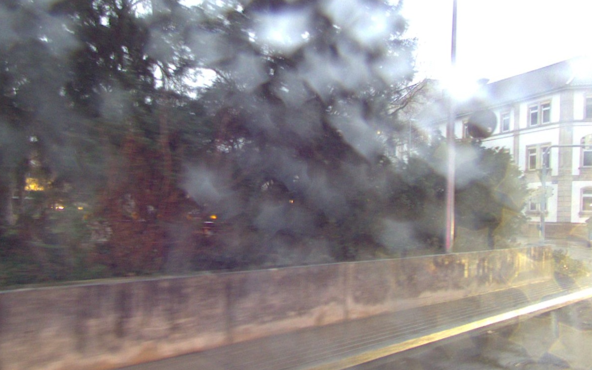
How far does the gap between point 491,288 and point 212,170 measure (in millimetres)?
6258

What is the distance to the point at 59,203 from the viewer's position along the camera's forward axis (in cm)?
617

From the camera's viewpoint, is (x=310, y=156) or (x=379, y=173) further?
(x=379, y=173)

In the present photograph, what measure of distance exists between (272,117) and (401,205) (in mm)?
4500

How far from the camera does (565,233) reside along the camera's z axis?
1760 inches

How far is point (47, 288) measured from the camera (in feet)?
19.9

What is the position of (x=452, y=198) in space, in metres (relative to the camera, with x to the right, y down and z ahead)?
(3.18, 0.29, 10.71)

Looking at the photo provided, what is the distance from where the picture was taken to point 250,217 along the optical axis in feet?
25.6

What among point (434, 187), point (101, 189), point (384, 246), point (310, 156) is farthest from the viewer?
point (434, 187)

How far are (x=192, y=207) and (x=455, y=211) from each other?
239 inches

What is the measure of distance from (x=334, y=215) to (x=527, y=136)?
44.6 meters

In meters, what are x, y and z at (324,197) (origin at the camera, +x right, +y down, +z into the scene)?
(0.53, 0.25, 9.88)

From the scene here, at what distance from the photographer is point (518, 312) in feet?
28.2

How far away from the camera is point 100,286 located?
6047mm

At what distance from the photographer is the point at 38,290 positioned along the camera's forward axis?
5687 millimetres

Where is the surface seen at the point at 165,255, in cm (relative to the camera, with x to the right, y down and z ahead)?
(-207, 108, 757)

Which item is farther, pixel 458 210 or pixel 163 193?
pixel 458 210

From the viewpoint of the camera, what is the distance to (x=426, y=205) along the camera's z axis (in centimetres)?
1294

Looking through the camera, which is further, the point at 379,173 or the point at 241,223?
the point at 379,173

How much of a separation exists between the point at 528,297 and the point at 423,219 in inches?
147

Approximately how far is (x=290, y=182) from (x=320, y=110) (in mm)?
1416

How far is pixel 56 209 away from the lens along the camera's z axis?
5589 millimetres

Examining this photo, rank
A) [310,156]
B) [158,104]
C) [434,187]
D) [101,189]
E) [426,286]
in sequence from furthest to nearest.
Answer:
[434,187], [310,156], [426,286], [158,104], [101,189]
